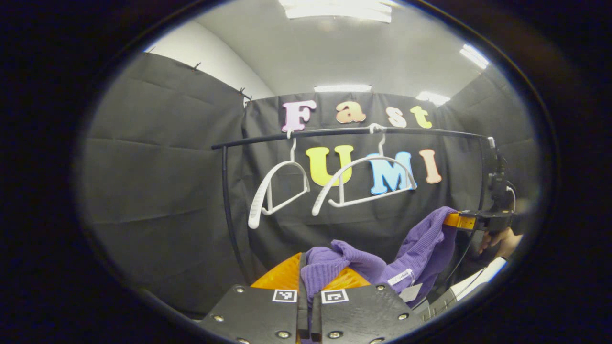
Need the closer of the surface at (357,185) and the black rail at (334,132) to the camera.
black rail at (334,132)
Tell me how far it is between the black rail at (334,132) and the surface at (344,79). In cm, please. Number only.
261.5
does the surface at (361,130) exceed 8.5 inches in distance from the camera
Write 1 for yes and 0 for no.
1
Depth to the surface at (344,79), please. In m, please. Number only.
2.162
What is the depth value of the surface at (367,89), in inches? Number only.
86.8
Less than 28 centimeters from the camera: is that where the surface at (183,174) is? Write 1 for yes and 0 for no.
0
